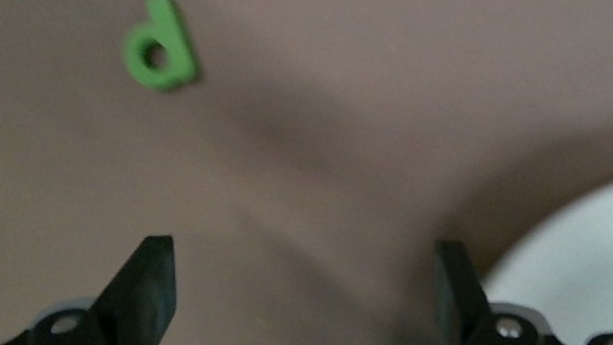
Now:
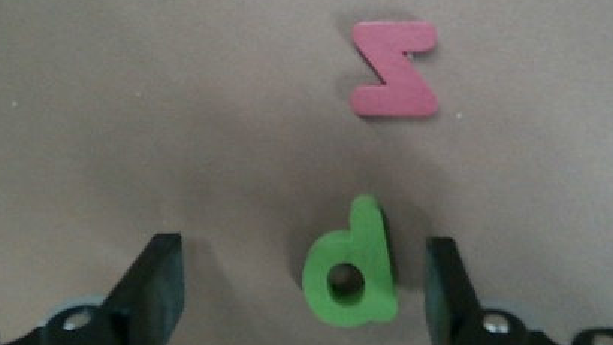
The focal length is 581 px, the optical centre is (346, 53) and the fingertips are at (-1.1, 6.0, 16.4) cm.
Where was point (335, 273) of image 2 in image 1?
[145, 50]
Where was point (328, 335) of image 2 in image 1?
[150, 93]
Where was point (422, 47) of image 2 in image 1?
out of view
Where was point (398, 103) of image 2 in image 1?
out of view
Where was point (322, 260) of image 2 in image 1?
[133, 43]
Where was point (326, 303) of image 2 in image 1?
[144, 72]
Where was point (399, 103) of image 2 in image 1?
out of view
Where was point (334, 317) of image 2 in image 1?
[151, 81]
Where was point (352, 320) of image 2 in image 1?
[164, 81]
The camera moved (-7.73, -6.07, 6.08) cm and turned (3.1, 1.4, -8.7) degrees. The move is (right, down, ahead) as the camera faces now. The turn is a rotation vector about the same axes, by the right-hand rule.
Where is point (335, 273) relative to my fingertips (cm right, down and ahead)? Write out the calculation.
Match in image 1: (145, 50)
Lens distortion: small
With the camera's turn undone = (145, 50) rotated by (-3.1, -1.4, 8.7) degrees = (129, 50)
Disparity in y = 50 − 273 = -223 px
Pixels from centre = 50 − 53 = -3 px
Depth = (focal length × move down − pixels from centre × move ahead) / disparity = (581 × (-6.07) − (-3) × 6.08) / (-223) = (-3526.67 − (-18.24)) / (-223) = -3508.43 / (-223) = 15.7 cm
Right of the camera = (x − centre x) × depth / focal length = (335 − 346) × 15.7 / 581 = -0.3 cm
Down from the camera = (y − centre y) × depth / focal length = (273 − 53) × 15.7 / 581 = 5.9 cm
From the fingertips = (right, down, depth) − fingertips = (-0.3, 5.9, 15.7) − (-1.1, 6.0, 16.4) = (0.8, -0.1, -0.7) cm
Between the fingers? yes
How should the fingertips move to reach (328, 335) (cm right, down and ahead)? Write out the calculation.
Match in image 1: (150, 93)
Lens distortion: small
With the camera's turn undone = (150, 93) rotated by (-3.1, -1.4, 8.7) degrees = (127, 93)
Disparity in y = 93 − 335 = -242 px
Pixels from centre = 93 − 53 = 40 px
Depth = (focal length × move down − pixels from centre × move ahead) / disparity = (581 × (-6.07) − 40 × 6.08) / (-242) = (-3526.67 − 243.2) / (-242) = -3769.87 / (-242) = 15.6 cm
Right of the camera = (x − centre x) × depth / focal length = (328 − 346) × 15.6 / 581 = -0.5 cm
Down from the camera = (y − centre y) × depth / focal length = (335 − 53) × 15.6 / 581 = 7.6 cm
From the fingertips = (right, down, depth) − fingertips = (-0.5, 7.6, 15.6) − (-1.1, 6.0, 16.4) = (0.6, 1.6, -0.8) cm
Between the fingers? maybe
